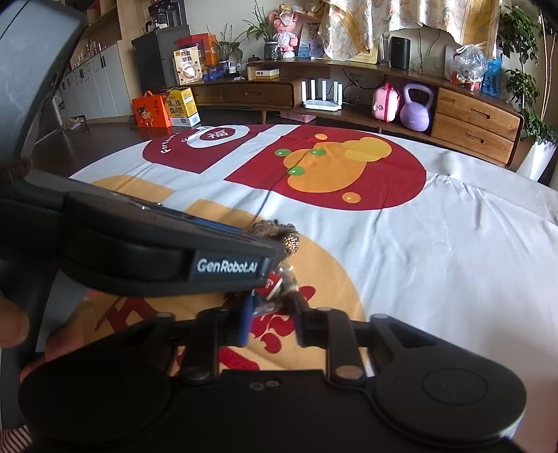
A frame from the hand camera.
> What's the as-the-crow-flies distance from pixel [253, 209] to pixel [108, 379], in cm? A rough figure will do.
21cm.
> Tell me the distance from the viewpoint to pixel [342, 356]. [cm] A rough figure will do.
6cm.
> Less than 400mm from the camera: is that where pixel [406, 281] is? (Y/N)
Y.
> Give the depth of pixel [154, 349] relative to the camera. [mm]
63mm.
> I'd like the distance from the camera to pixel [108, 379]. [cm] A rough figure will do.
5cm.
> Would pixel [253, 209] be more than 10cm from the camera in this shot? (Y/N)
Y.
